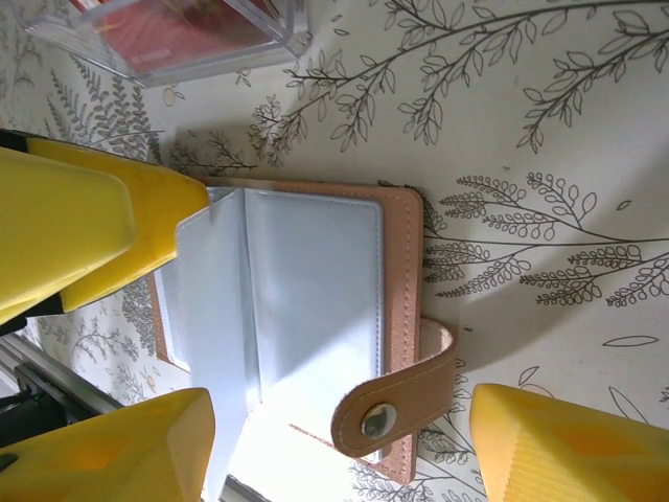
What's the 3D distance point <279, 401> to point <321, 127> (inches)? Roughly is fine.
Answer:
Looks like 5 in.
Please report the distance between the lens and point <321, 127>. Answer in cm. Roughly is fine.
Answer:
Roughly 14 cm from the viewpoint.
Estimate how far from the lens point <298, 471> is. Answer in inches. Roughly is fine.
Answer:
Approximately 8 in.
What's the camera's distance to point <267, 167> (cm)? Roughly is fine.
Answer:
Approximately 16 cm.
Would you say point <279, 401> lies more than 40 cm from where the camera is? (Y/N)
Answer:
N.
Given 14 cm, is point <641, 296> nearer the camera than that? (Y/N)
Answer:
Y.
